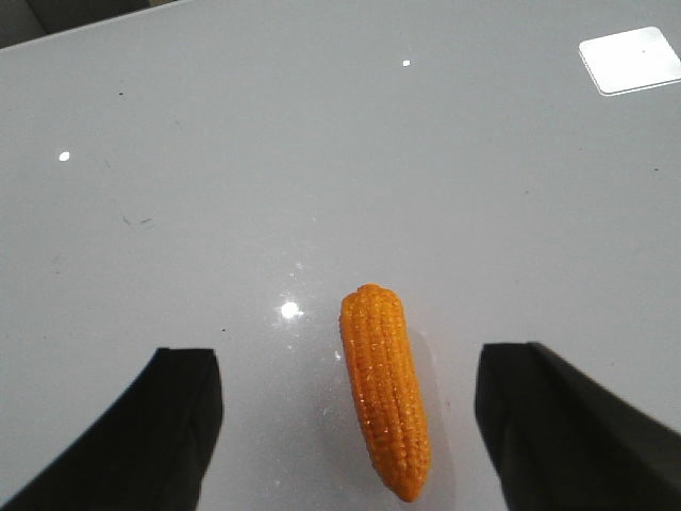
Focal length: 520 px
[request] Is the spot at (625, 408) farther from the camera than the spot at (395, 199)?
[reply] Nope
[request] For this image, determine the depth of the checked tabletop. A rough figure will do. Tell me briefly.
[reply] I don't see the checked tabletop anywhere in the frame.
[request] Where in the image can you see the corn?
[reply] (385, 389)
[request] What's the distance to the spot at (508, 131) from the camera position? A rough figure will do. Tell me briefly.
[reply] Maybe 474 millimeters.
